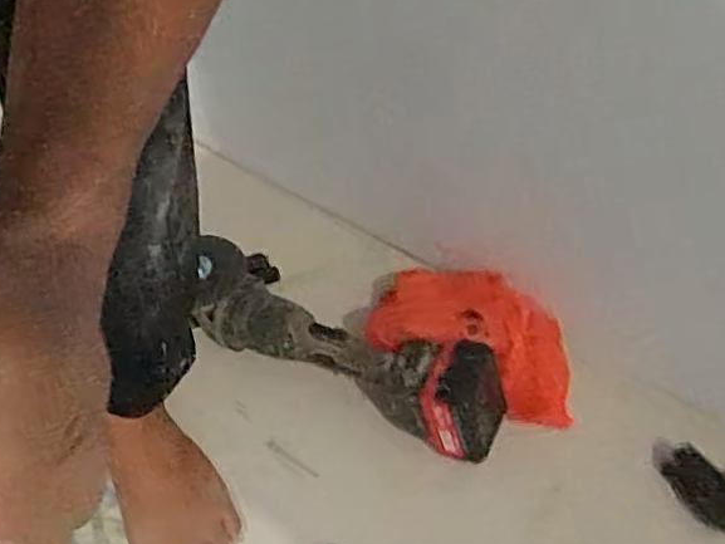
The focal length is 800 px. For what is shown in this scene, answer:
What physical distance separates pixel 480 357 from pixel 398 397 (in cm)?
9.4

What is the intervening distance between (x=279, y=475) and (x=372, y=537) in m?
0.112

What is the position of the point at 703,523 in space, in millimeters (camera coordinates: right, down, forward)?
(323, 247, 808)

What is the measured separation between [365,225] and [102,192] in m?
0.747

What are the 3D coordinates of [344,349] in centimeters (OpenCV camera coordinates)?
(-2.1, 8.2, 82.2)

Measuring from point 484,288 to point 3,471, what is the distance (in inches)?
27.53

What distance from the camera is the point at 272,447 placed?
0.814 meters

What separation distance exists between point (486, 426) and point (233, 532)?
10.44 inches

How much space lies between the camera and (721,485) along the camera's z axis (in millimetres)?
807

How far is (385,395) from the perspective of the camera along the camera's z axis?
820 millimetres

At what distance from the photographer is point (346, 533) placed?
76.1cm

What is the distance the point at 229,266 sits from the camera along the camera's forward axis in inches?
33.93

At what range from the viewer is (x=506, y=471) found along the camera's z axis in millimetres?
835

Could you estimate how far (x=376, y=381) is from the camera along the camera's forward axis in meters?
0.806

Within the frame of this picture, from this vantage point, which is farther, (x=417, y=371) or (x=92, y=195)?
(x=417, y=371)

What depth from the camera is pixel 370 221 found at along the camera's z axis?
3.310 ft

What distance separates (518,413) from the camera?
826mm

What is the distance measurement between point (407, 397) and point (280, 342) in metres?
0.143

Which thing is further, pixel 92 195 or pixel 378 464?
pixel 378 464

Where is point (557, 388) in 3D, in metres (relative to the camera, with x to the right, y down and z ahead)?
(0.186, 0.118, 0.811)
